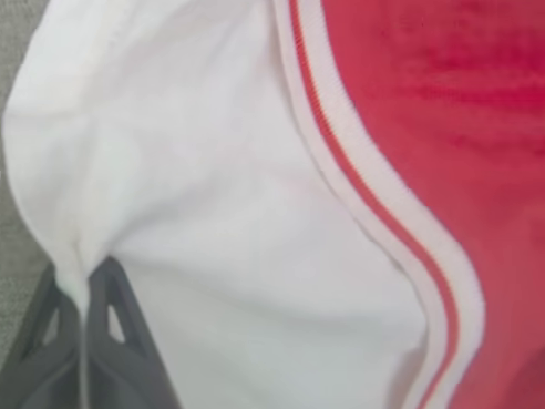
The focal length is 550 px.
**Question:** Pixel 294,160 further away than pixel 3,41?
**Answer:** yes

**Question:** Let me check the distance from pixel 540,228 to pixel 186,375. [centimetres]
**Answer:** approx. 11.3 cm

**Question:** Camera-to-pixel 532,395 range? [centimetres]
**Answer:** approx. 18.2 cm

